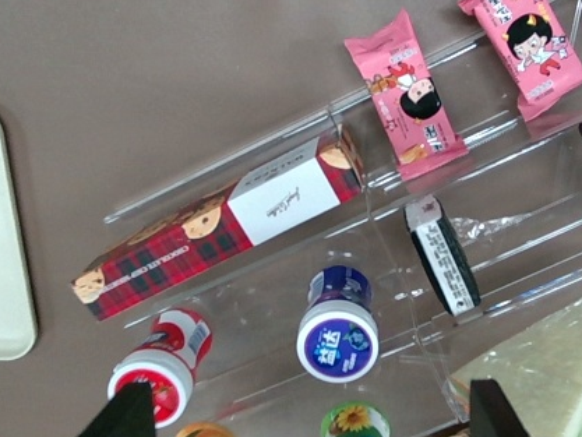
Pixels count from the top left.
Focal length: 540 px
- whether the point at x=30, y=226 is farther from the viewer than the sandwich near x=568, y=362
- Yep
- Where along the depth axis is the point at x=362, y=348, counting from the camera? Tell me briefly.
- Roughly 35.7 centimeters from the viewpoint.
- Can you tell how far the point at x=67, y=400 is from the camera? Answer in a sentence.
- The point at x=67, y=400 sits about 60.8 centimeters away.
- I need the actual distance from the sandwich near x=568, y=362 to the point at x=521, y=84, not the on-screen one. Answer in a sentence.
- It comes to 20.6 centimeters.
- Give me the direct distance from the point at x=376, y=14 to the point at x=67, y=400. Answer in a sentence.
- I get 50.7 centimeters.
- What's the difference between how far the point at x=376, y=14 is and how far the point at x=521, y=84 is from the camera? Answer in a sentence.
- The gap is 6.0 centimeters.
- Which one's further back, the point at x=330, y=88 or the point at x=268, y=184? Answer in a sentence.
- It's the point at x=330, y=88.
